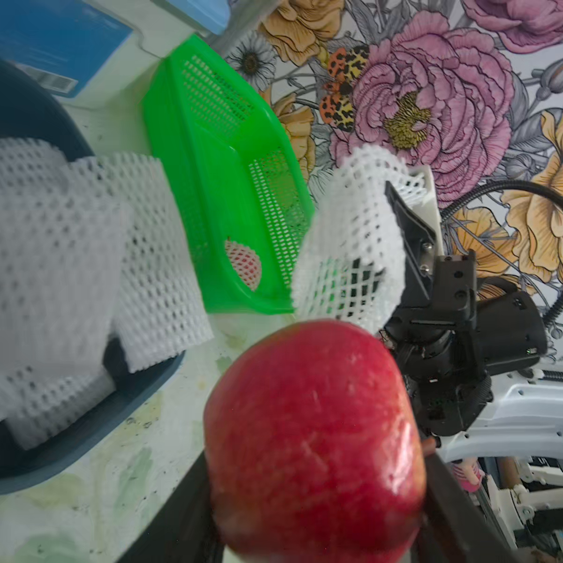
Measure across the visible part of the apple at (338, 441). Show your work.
True size ≈ 4.9 cm
Opposite edges: (204, 441), (419, 441)
Apparent size = 419 − 204 = 215 px
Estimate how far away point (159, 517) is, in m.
0.07
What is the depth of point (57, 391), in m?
0.20
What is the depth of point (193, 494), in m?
0.07
